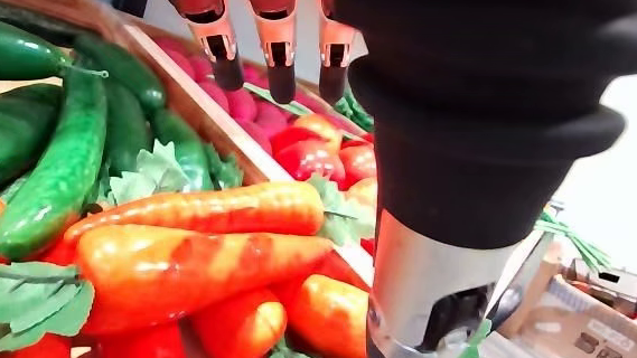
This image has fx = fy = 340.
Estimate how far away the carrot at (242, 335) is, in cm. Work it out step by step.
True size ≈ 4.3 cm
Edge pixels: (207, 353), (285, 314)
Size in pixels = √((285 − 207)² + (353 − 314)²) = 87 px
Depth = focal length × true size ÷ size in pixels = 340 × 4.3 ÷ 87 = 16.8 cm
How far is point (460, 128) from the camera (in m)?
0.061
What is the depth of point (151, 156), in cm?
21.9
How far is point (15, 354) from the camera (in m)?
0.106
